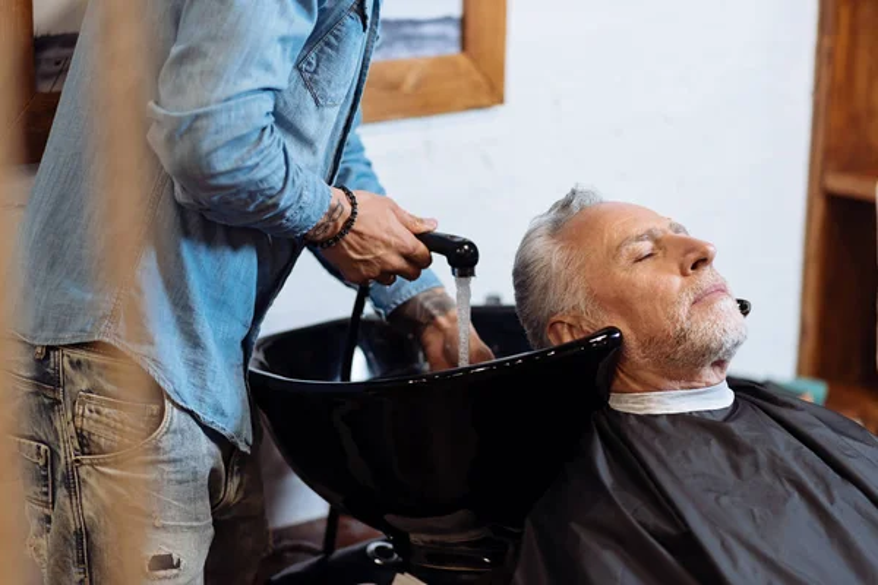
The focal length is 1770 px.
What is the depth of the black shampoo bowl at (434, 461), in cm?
178.9
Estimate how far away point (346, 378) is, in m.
1.983
